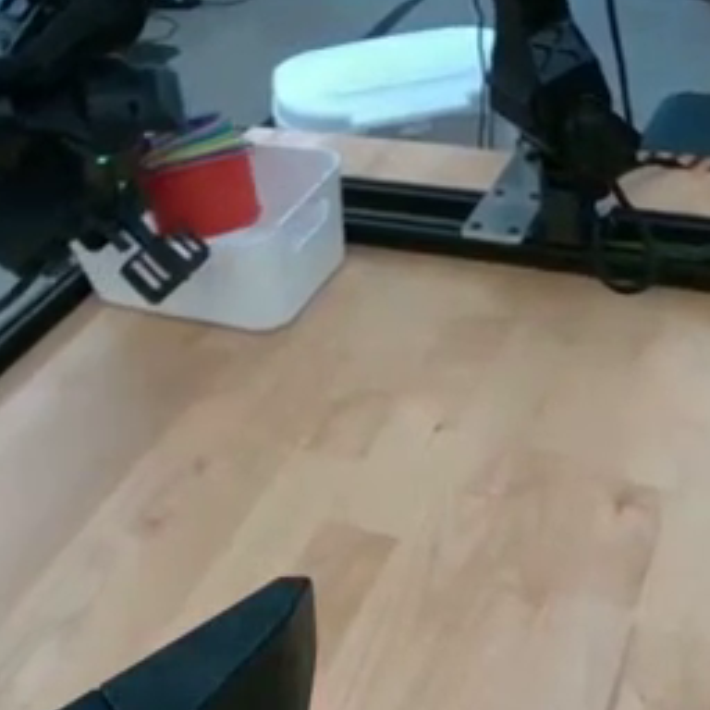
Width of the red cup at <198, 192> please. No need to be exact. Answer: 5cm
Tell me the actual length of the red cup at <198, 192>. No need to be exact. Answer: 7cm
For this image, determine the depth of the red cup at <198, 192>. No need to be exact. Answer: 57cm
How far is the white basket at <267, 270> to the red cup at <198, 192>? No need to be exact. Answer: 8cm
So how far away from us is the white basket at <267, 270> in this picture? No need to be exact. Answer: 63cm
